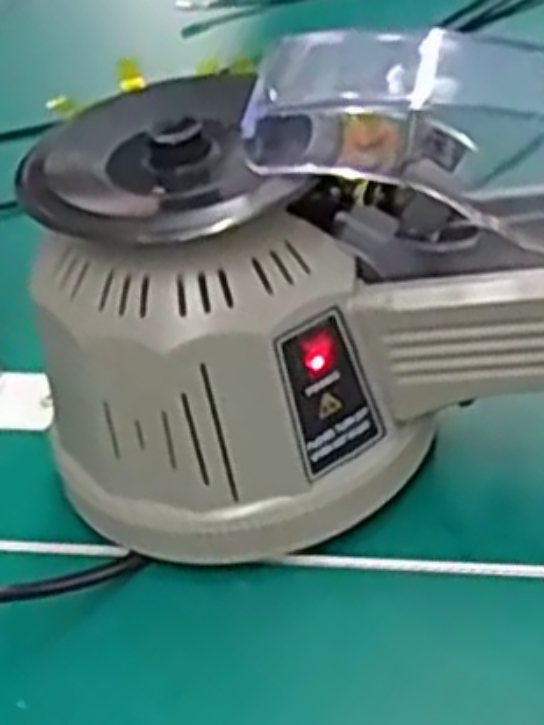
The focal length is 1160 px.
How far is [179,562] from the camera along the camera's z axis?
45.9 cm

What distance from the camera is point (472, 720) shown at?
0.413m

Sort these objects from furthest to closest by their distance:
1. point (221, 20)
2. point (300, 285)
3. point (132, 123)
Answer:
point (221, 20), point (132, 123), point (300, 285)

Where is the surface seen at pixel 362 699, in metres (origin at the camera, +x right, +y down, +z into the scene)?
(0.034, 0.126, 0.425)

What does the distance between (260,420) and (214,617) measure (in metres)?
0.081

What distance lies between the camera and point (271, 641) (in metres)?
0.440

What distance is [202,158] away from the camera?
1.440 feet

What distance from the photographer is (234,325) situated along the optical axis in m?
0.410

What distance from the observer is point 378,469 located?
0.459 m

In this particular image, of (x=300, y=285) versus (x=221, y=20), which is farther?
(x=221, y=20)

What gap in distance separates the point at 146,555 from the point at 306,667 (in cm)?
7.9

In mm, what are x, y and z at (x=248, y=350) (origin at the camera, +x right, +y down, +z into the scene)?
(-8, -4, 413)

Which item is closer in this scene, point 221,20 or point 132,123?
point 132,123

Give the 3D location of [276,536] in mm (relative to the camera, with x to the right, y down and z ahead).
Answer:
(2, 68, 453)

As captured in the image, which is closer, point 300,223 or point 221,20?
point 300,223

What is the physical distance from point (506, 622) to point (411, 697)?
0.046 metres

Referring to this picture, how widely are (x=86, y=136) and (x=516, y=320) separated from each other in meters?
0.178

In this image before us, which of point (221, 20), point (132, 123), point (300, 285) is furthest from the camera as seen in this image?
point (221, 20)

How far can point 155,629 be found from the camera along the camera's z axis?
0.444 metres

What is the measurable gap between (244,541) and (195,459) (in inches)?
1.66

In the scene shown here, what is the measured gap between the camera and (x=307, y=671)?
17.04 inches

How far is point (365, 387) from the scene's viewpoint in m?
0.446

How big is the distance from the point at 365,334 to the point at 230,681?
14.1 centimetres
